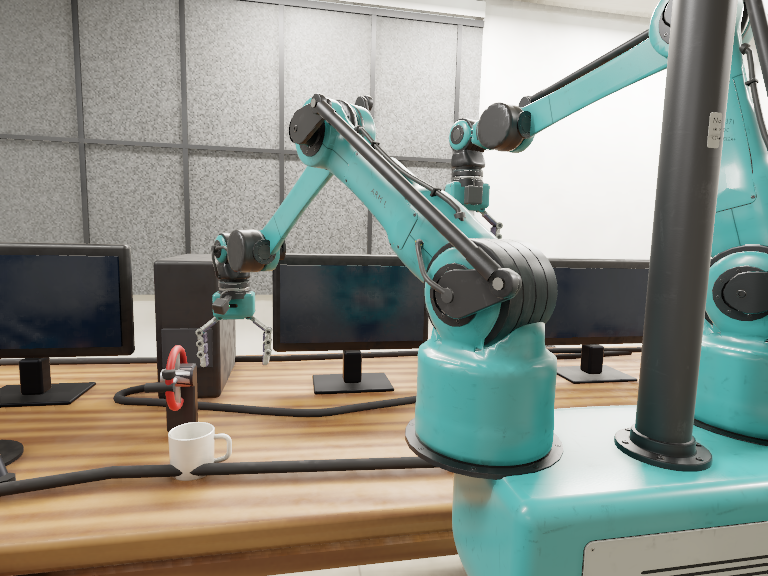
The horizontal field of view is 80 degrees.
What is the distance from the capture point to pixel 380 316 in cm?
151.5

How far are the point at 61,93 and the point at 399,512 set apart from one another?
376.8cm

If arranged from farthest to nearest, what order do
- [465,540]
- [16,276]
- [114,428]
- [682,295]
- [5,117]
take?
1. [5,117]
2. [16,276]
3. [114,428]
4. [465,540]
5. [682,295]

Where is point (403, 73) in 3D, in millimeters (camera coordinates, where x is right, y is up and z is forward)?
(155, 1708, 3662)

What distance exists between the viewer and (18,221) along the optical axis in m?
3.29

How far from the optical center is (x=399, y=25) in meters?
3.61

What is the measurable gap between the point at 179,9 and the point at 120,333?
9.704 ft

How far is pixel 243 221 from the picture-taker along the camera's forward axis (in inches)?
140.73

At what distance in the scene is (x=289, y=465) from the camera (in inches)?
37.69

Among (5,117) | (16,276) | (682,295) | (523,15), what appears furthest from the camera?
(523,15)

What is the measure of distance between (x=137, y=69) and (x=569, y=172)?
3.53 meters

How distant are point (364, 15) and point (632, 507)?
392.0cm

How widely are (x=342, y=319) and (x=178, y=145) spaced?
2629mm

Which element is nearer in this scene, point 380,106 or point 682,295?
point 682,295

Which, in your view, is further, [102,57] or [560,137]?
[560,137]

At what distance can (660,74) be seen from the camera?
409.5 centimetres

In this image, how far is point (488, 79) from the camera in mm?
3815

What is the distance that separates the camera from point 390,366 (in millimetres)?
1780

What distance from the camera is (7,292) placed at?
1305mm

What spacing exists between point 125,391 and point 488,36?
3741 millimetres

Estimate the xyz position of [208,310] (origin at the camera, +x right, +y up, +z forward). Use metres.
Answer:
(-0.517, -0.066, 1.357)

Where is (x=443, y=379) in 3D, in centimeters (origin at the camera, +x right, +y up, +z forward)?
(5.9, -9.0, 45.5)

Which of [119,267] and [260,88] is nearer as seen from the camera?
[119,267]
